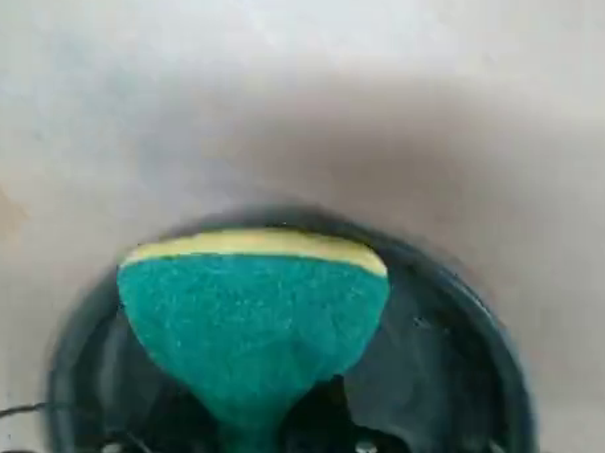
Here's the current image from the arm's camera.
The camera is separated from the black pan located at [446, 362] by 0.178 meters.
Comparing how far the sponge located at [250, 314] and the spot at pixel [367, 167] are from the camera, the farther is the spot at pixel [367, 167].
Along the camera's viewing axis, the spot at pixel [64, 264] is 0.187 meters out.
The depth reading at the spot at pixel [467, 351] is 0.170 meters.
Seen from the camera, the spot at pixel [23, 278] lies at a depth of 0.191 meters.
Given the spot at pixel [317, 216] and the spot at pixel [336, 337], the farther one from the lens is the spot at pixel [317, 216].
